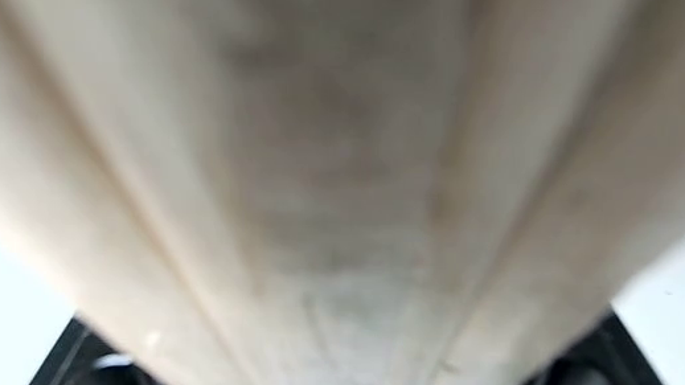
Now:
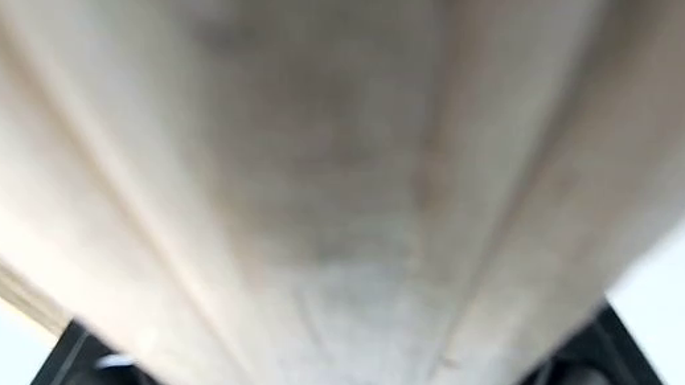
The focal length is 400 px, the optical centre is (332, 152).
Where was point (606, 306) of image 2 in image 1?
on the gripper
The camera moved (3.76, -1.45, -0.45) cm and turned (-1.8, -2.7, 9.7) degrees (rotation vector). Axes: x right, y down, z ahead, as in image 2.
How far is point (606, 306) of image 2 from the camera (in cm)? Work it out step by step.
Match in image 1: it moves with the camera, so can't triangulate
Depth: about 5.5 cm
